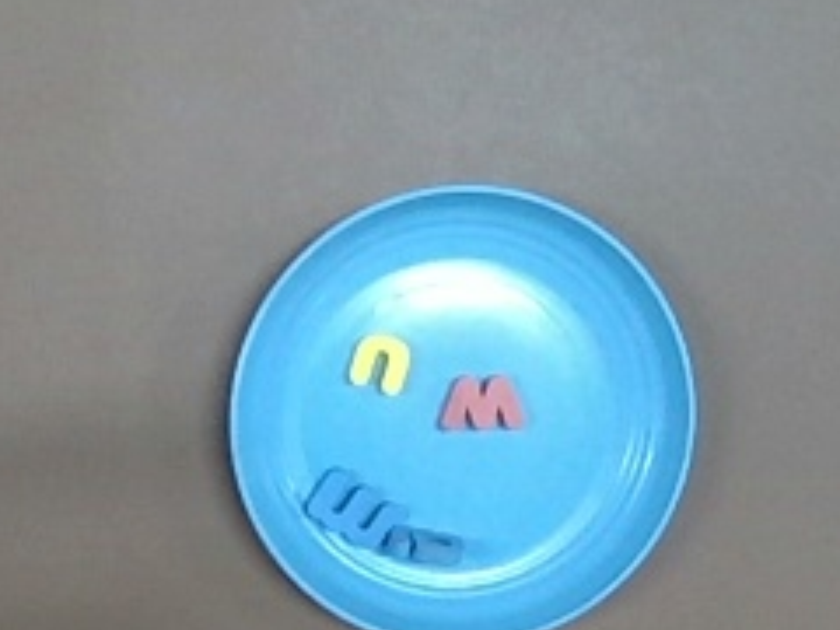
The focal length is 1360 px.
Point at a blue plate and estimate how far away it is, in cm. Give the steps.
Position in the image: (463, 379)
Edges: (232, 416), (694, 416)
Apparent size = 694 - 232 = 462 px
True size: about 19.6 cm
Depth = focal length * true size / apparent size = 1360 * 19.6 / 462 = 57.7 cm
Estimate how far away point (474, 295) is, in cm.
58.4
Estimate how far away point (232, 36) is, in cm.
56.6
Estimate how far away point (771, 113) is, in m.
0.577
